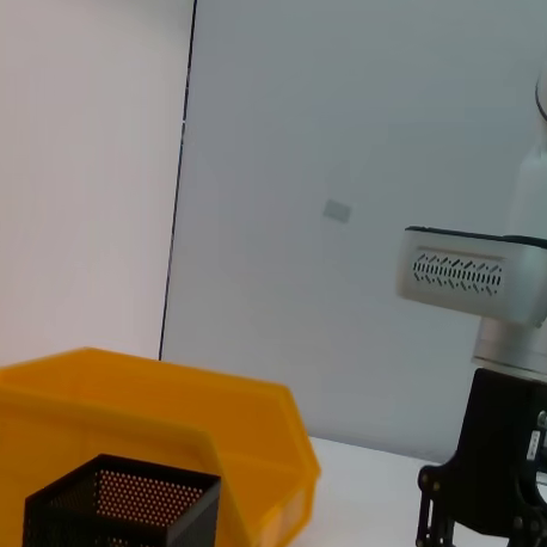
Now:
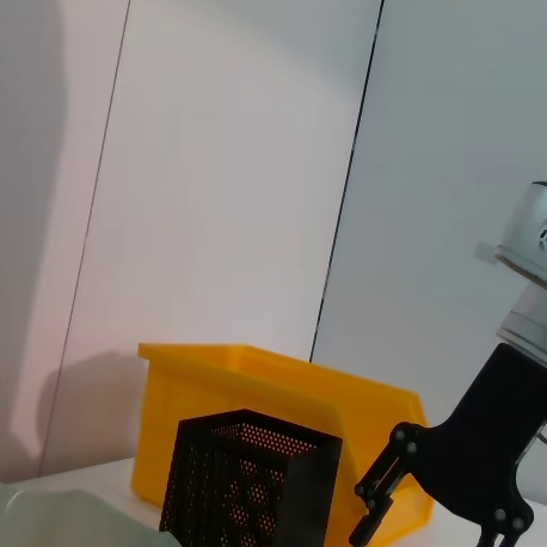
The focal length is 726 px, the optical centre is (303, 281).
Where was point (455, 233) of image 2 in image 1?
[301, 192]
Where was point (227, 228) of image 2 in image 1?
[50, 213]
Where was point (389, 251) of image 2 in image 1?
[235, 214]
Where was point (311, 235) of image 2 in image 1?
[147, 205]
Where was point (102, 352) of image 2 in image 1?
out of view
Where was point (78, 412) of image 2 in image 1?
out of view
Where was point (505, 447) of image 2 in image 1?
moved
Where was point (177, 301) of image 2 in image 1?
out of view
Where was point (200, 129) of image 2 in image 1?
[2, 102]
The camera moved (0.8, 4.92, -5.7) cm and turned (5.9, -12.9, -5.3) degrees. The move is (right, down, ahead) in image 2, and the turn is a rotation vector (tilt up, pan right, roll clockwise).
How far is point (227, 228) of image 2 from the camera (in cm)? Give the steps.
Same point in image 1: (50, 213)
Lens distortion: small
With the camera's turn undone = (50, 213) rotated by (-5.9, 12.9, 5.3) degrees = (227, 275)
Parallax in y = 275 − 228 = 47 px
Pixels from centre = 275 − 281 = -6 px
Depth = (focal length × move down − pixels from centre × move ahead) ÷ parallax = (726 × 4.92 − (-6) × (-5.7)) ÷ 47 = (3571.92 − 34.2) ÷ 47 = 3537.72 ÷ 47 = 75.3 cm
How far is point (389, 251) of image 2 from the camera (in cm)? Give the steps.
Same point in image 1: (235, 214)
Lens distortion: small
With the camera's turn undone = (235, 214) rotated by (-5.9, 12.9, 5.3) degrees = (402, 291)
Parallax in y = 291 − 251 = 40 px
Pixels from centre = 291 − 281 = 10 px
Depth = (focal length × move down − pixels from centre × move ahead) ÷ parallax = (726 × 4.92 − 10 × (-5.7)) ÷ 40 = (3571.92 − (-57)) ÷ 40 = 3628.92 ÷ 40 = 90.7 cm
